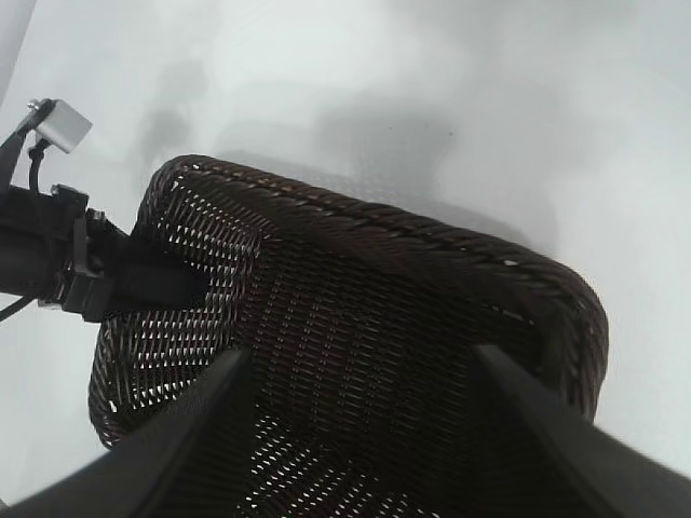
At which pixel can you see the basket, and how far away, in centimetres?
(379,221), 26.9 cm
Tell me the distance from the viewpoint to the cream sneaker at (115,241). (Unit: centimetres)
Not in the image
